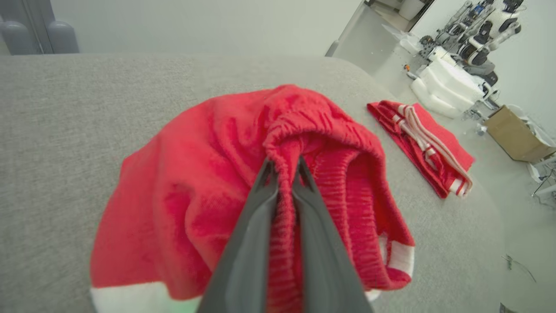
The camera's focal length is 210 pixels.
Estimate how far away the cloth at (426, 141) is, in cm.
27.5
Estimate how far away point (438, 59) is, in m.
1.658
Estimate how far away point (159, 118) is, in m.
0.175
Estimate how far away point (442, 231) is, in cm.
24.4
